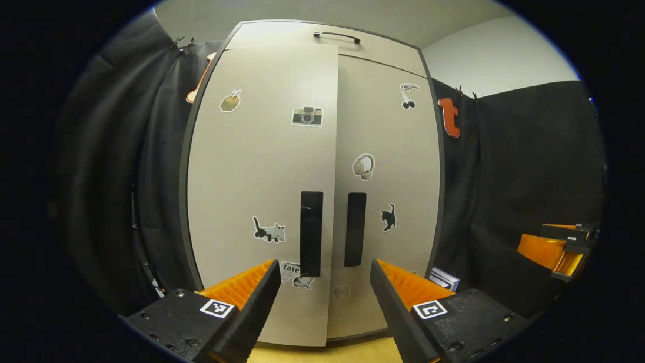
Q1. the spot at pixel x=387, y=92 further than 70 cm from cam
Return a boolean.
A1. false

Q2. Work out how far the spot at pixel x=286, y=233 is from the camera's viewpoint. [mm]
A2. 215 mm

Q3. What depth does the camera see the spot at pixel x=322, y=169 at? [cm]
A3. 22.0 cm

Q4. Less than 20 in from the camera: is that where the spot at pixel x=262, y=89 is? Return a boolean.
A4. true

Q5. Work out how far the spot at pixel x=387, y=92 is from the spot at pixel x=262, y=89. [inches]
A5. 8.4 in

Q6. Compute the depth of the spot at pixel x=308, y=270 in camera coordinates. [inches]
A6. 8.4 in

